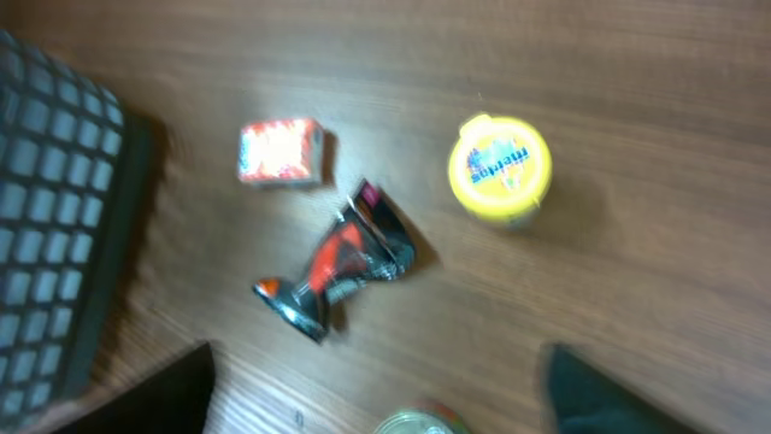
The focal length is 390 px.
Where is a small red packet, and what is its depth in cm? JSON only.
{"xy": [280, 152], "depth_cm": 33.6}
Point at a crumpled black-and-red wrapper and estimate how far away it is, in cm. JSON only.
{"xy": [337, 261], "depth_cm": 30.8}
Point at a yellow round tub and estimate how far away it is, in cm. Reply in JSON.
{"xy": [500, 168], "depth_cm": 21.7}
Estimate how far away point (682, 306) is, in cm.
25.6
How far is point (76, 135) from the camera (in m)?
0.343
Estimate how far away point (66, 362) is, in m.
0.381
